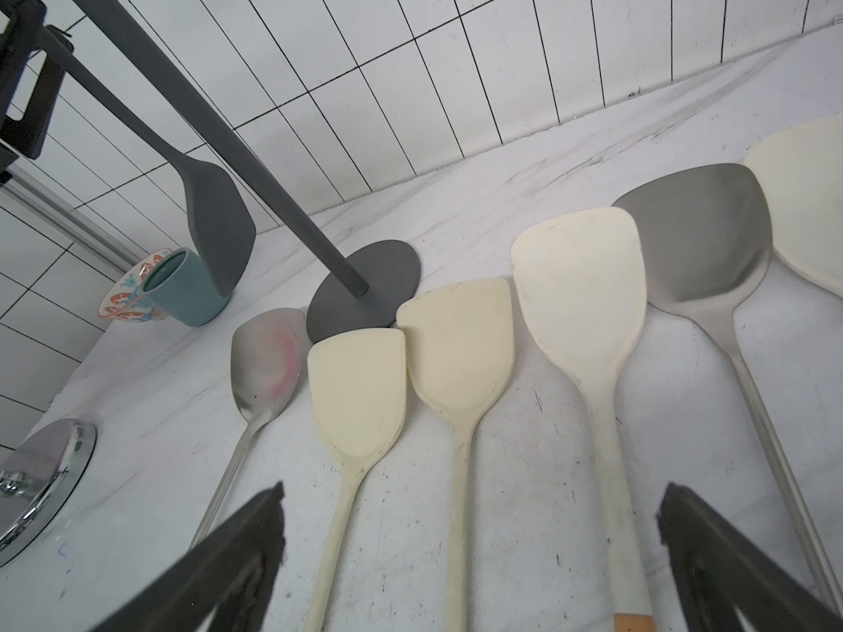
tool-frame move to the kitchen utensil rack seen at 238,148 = Left by 18 cm, then up by 5 cm, then forward by 24 cm.
